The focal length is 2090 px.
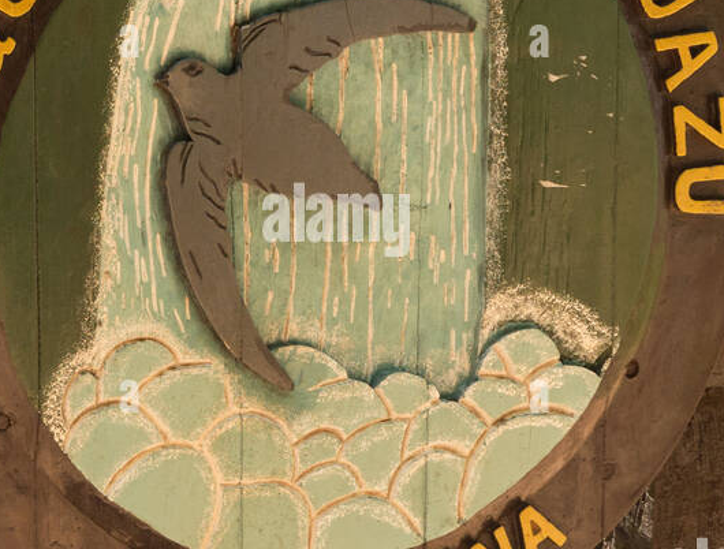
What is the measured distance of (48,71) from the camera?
2253 mm

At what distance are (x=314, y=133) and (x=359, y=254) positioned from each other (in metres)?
0.16

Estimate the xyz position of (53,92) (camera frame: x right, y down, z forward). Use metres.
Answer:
(-0.33, -0.20, 2.26)

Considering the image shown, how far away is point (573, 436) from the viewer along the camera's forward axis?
2.56 m

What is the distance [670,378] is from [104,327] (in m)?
0.73

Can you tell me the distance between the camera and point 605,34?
8.26 feet

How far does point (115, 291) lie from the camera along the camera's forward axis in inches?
91.4

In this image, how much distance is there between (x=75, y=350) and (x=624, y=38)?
30.1 inches

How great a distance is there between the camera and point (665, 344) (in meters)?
2.60

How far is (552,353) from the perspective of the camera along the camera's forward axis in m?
2.54

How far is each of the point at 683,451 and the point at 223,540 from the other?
0.68 m

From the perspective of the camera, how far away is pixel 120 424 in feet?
7.71

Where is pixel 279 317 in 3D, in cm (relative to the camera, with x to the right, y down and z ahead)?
(-10, 5, 241)

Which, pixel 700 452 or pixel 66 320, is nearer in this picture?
pixel 66 320

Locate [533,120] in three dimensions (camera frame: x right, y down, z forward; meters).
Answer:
(0.20, -0.18, 2.50)

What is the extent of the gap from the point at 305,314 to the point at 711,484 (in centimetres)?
66

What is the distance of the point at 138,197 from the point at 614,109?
0.60m

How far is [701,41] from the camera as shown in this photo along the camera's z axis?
2.56 meters

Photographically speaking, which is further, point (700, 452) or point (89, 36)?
point (700, 452)

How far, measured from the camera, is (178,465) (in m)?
2.37
